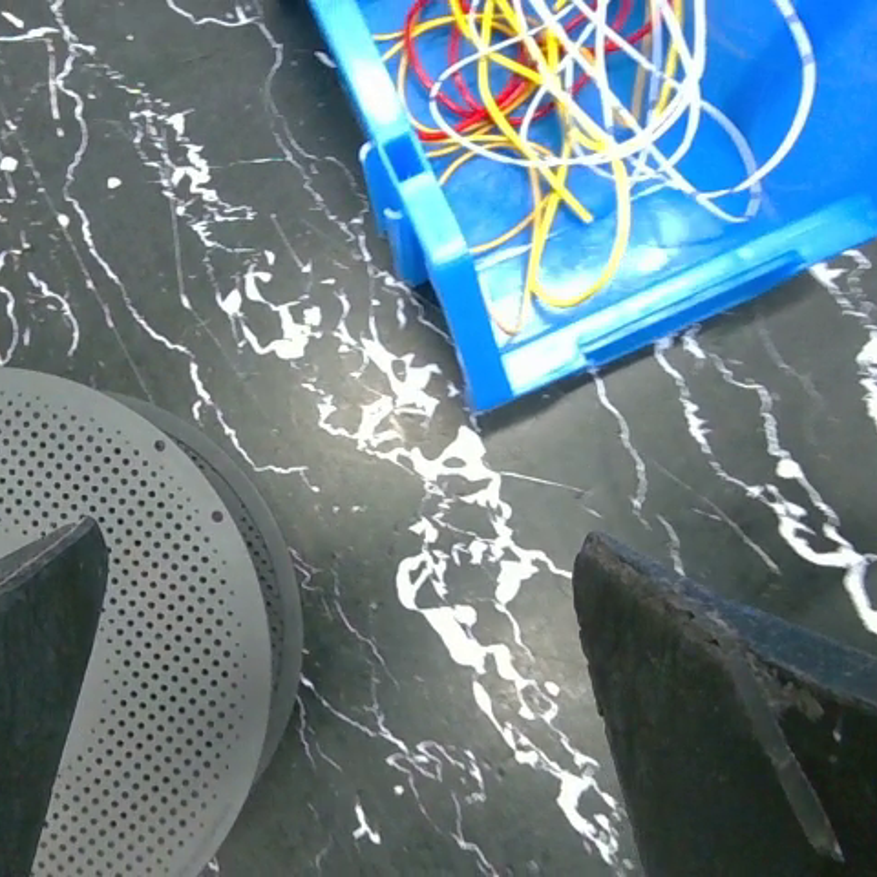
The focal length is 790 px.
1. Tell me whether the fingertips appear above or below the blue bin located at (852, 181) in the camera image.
In the camera image, the fingertips are below the blue bin located at (852, 181).
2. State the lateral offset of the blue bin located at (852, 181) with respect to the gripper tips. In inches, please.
Close to 6.5 inches to the right.
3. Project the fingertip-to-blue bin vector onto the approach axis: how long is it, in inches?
The blue bin is 5.7 inches ahead.
